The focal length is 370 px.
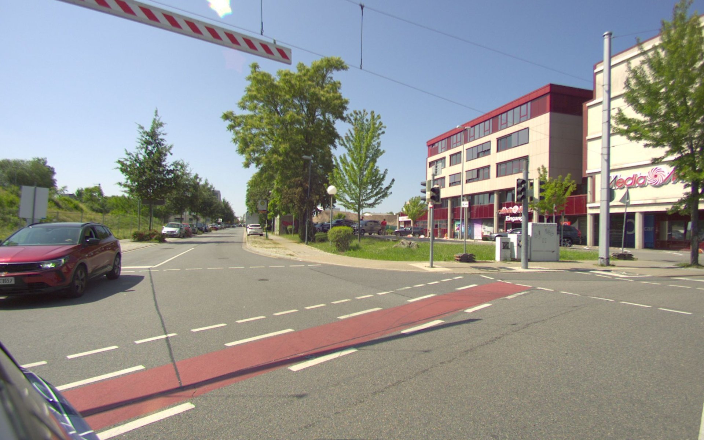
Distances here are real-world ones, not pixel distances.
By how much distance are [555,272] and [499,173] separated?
42394 mm

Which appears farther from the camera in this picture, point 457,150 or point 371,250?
point 457,150

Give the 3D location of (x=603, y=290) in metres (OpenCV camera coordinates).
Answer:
(6.29, 1.70, 8.95)

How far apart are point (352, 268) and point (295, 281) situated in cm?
345

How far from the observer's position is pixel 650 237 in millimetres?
37526

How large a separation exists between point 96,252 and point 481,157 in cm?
5480

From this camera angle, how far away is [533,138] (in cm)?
4572

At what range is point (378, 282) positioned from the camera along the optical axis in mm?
10140

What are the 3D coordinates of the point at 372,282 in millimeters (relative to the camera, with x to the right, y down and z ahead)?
(733, 1724, 10220)

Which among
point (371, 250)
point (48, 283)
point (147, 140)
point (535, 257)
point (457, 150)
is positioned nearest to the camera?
point (48, 283)

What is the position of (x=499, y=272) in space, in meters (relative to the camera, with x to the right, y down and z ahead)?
(5.12, 1.74, 12.24)

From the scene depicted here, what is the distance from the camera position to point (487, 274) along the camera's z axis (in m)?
11.7

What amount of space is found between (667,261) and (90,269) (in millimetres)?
23618

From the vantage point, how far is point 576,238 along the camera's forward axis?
2811 cm

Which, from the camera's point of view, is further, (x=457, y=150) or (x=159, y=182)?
(x=457, y=150)

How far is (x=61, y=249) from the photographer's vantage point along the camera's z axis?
8.01 metres

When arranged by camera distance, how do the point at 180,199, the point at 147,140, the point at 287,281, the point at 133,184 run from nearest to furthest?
the point at 287,281
the point at 133,184
the point at 147,140
the point at 180,199

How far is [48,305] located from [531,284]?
1148cm

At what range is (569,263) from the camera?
51.0ft

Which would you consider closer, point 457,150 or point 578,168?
point 578,168

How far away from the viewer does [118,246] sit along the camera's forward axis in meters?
10.8

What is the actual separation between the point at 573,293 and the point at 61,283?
37.2 feet

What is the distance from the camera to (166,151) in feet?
102
